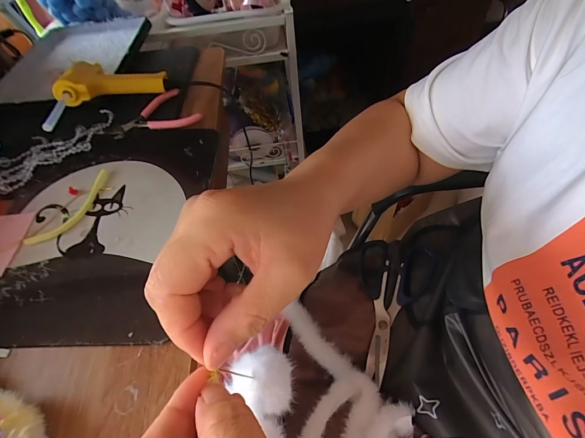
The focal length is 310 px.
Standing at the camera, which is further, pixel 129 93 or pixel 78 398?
pixel 129 93

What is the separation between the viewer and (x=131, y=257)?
283 mm

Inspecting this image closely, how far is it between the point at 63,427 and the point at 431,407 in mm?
308

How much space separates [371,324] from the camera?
0.387 meters

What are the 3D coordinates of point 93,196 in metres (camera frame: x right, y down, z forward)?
(-0.208, -0.024, 0.327)

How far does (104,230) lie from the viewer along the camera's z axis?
11.96 inches

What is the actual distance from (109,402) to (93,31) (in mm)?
639

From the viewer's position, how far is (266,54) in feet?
2.077

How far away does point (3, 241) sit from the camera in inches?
12.06

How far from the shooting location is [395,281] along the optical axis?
0.393 meters

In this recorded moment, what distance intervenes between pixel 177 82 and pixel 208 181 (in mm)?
180

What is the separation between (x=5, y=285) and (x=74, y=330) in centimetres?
9.3

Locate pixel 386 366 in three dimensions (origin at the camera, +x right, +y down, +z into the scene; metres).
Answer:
(0.109, 0.171, 0.358)

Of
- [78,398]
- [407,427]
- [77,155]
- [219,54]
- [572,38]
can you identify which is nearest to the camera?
[572,38]

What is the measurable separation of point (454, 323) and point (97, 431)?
1.043ft

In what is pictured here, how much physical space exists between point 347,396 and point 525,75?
32.7 cm

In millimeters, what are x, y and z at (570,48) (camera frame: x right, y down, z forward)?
(170, -104, 188)

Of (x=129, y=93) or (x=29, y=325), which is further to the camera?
(x=129, y=93)

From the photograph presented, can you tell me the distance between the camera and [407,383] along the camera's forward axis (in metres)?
0.330

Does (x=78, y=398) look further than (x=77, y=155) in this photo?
No

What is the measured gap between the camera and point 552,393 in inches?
7.90

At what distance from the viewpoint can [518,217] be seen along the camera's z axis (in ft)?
0.751

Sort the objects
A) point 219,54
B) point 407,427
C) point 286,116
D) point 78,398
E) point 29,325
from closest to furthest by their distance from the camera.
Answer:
1. point 78,398
2. point 29,325
3. point 407,427
4. point 219,54
5. point 286,116
